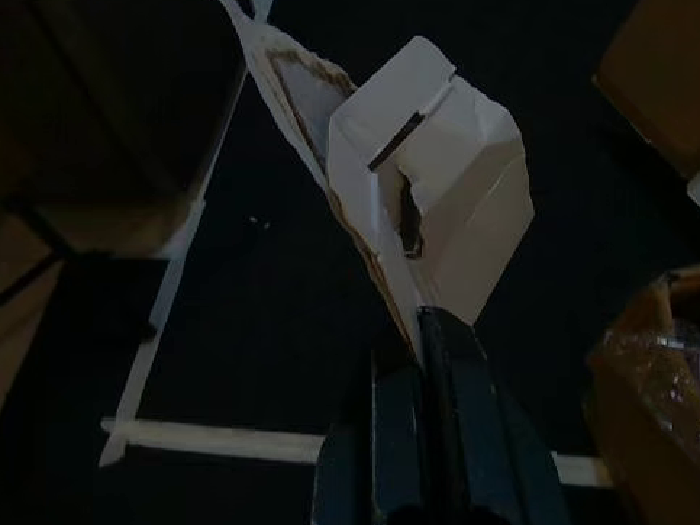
What distance separates the torn white carton at (432, 199) from the camera?
=> Close to 0.129 m.
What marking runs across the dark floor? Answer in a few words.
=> Pale strips of tape
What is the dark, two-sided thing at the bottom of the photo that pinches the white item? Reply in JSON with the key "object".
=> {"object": "gripper"}
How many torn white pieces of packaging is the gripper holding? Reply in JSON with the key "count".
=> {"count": 1}
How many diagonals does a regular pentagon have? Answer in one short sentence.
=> A regular pentagon has five diagonals.
